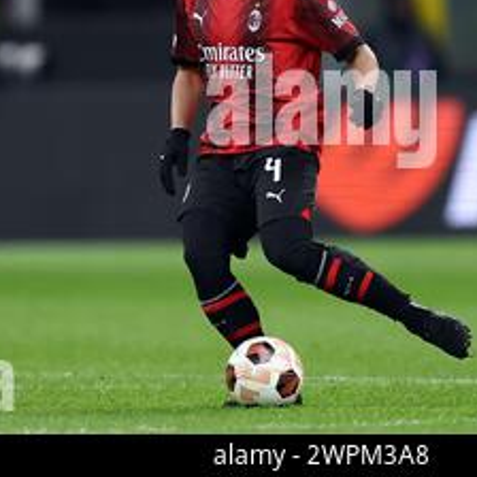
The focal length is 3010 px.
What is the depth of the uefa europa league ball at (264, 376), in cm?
1180.5
